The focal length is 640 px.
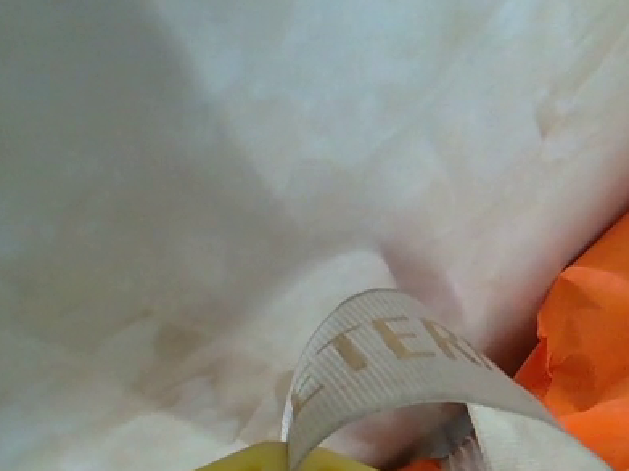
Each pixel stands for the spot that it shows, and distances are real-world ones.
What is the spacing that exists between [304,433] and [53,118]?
0.177ft

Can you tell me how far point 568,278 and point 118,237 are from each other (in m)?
0.132

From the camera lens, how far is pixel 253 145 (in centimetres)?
7.9

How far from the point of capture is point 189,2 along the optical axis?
0.062 metres

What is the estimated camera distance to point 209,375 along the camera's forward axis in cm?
10.7

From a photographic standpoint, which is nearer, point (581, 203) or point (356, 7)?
point (356, 7)

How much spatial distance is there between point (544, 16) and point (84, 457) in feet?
0.330

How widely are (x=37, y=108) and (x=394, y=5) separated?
0.143 feet

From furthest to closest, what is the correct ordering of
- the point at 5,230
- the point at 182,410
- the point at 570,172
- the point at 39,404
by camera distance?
the point at 570,172, the point at 182,410, the point at 39,404, the point at 5,230

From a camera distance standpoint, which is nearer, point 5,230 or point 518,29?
point 5,230

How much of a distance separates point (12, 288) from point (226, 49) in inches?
1.45

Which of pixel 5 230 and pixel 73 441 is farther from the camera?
pixel 73 441

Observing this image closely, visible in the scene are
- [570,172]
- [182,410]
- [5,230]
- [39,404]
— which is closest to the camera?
[5,230]

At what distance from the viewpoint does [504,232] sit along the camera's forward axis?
0.450 feet

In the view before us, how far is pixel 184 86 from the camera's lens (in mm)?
68

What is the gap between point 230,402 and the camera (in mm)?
118

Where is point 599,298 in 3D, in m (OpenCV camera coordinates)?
(0.071, 0.016, 0.161)

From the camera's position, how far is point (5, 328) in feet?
0.246

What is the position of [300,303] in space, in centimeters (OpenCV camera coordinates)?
(-0.3, 1.2, 10.9)

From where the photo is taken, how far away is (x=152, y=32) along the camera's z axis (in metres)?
0.062

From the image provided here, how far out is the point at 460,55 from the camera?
9.1cm

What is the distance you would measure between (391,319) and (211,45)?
0.063 metres

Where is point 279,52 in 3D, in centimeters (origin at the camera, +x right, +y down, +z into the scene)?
(-0.4, -2.1, 7.3)
